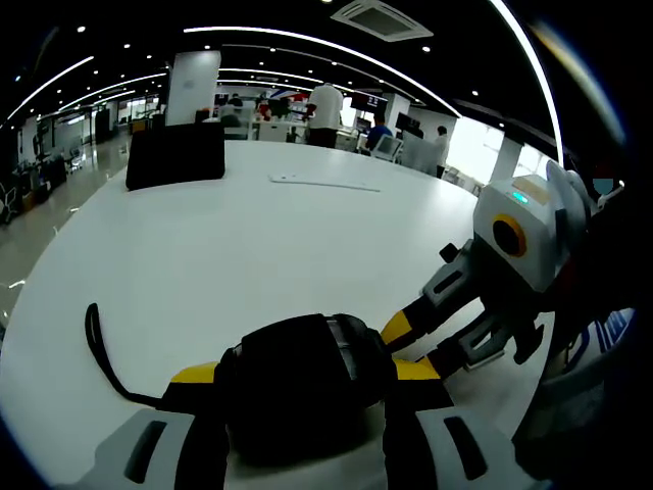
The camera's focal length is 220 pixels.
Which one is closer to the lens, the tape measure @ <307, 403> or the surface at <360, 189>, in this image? tape measure @ <307, 403>
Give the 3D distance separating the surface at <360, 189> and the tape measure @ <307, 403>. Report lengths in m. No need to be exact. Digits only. 0.5
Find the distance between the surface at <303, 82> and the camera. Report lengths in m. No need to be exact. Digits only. 5.1
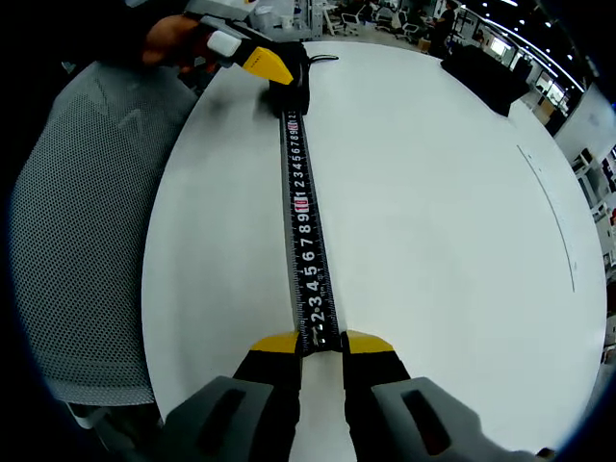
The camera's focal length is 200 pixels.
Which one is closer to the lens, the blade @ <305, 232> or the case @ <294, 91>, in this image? blade
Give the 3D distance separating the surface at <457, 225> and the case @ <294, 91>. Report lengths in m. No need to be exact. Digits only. 0.2
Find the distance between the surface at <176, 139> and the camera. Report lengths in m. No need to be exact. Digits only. 0.2
